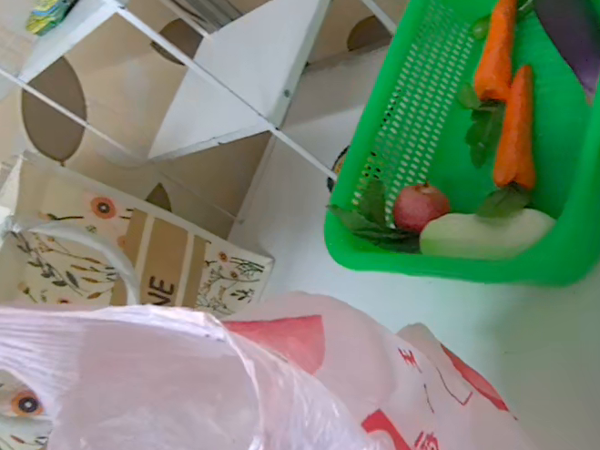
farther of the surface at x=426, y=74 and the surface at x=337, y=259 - The surface at x=426, y=74
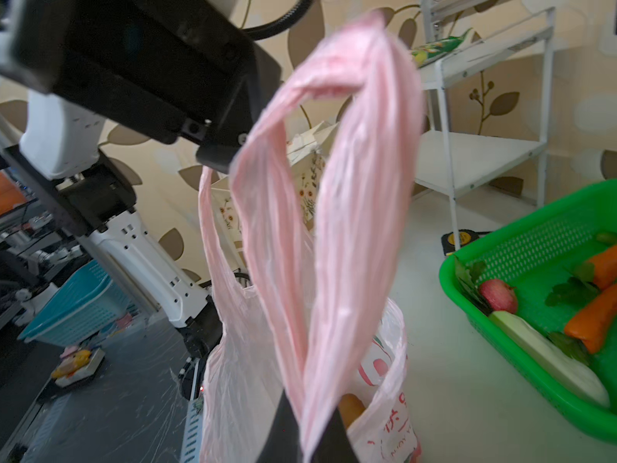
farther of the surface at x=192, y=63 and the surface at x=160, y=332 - The surface at x=160, y=332
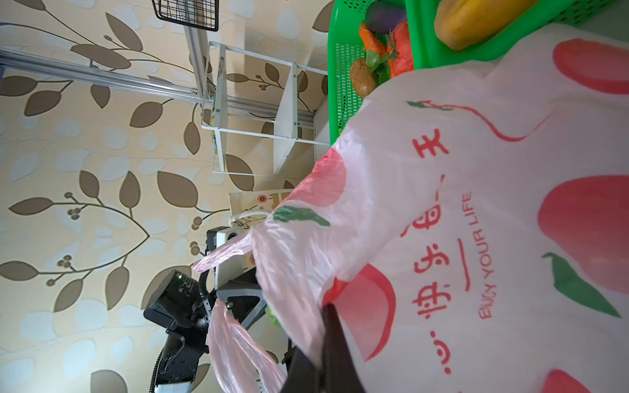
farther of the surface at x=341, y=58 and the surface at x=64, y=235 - The surface at x=64, y=235
